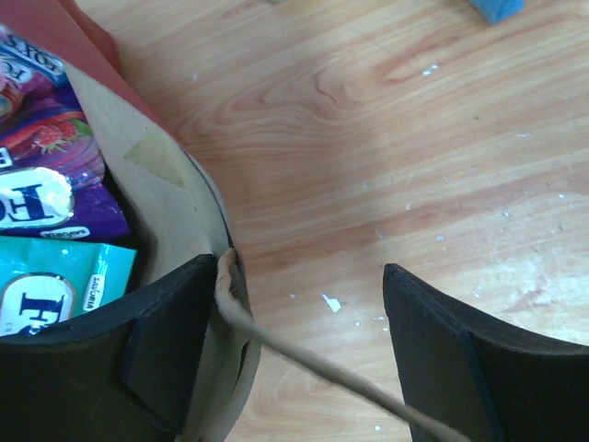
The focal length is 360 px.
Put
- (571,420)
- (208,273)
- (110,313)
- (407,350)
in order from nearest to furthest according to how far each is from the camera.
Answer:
(571,420) → (110,313) → (407,350) → (208,273)

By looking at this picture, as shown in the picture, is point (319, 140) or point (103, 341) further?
point (319, 140)

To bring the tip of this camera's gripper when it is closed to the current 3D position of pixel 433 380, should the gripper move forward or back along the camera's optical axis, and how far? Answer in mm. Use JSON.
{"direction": "back", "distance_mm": 56}

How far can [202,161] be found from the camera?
26.6cm

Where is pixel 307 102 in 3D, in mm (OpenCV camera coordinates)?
(5, -82, 241)

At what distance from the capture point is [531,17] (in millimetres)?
202

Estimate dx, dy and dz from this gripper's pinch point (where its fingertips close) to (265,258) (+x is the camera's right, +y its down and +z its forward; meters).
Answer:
(-0.024, 0.005, 0.104)

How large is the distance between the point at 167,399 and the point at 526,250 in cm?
20.2

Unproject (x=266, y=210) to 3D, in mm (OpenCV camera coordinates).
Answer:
(-24, -10, 252)

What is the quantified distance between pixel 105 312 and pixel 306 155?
0.580 feet

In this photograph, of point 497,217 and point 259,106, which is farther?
point 259,106

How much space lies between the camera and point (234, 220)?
0.26m

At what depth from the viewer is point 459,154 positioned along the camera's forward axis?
0.21 metres

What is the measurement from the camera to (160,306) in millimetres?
94

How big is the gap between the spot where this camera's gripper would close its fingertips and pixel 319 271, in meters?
0.10

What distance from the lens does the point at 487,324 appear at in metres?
0.08

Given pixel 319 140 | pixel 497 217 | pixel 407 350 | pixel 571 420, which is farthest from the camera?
pixel 319 140

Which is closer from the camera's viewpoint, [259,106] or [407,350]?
[407,350]

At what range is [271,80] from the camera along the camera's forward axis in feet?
0.81

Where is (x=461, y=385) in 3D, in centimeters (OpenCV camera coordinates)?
(3.5, 3.5, 7.7)

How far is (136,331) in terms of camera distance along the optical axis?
0.08 meters

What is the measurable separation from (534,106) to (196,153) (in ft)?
0.72

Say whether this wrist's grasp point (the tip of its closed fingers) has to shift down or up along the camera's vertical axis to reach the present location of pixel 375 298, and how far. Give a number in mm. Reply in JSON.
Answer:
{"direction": "down", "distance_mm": 29}

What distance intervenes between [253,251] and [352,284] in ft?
0.24

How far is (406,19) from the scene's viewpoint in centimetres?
22.1

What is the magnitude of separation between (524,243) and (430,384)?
15.0 cm

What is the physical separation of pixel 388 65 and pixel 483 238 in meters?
0.12
